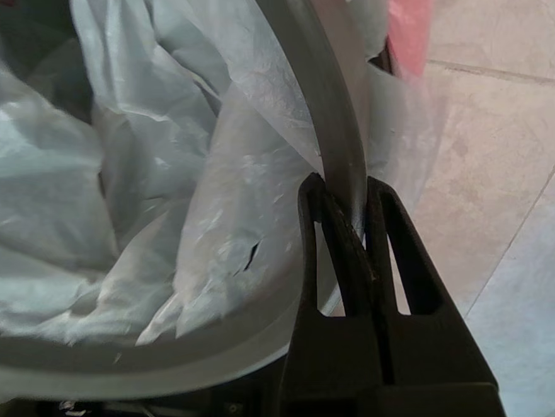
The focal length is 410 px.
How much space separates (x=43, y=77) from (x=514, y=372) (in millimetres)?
810

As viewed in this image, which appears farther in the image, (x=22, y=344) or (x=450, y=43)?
(x=450, y=43)

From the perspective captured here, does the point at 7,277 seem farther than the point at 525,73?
No

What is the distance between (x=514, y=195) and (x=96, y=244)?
43.8 centimetres

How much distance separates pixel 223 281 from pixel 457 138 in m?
0.33

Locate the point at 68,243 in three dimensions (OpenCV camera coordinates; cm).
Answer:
(-11.3, 1.9, 23.5)

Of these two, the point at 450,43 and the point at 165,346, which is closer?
the point at 165,346

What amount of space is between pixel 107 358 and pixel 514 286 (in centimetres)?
55.0

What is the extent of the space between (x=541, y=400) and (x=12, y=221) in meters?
0.92

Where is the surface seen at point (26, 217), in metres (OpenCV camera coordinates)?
(-0.132, 0.005, 0.230)

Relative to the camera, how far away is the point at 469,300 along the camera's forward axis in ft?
1.91

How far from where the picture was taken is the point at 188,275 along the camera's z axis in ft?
0.65

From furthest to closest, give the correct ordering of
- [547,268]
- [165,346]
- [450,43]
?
[547,268] > [450,43] > [165,346]

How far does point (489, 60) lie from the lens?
0.36 meters

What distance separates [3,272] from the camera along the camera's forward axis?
0.718 ft

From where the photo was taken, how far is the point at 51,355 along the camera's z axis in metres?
0.21

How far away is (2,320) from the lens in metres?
0.22

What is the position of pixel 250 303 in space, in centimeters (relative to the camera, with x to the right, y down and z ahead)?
(-1.1, 4.3, 18.6)

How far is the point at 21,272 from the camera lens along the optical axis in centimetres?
22.1

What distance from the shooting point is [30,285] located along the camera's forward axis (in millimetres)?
221

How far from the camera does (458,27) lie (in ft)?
1.12

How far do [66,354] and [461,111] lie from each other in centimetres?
38.3

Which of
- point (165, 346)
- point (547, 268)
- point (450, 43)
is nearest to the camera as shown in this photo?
point (165, 346)
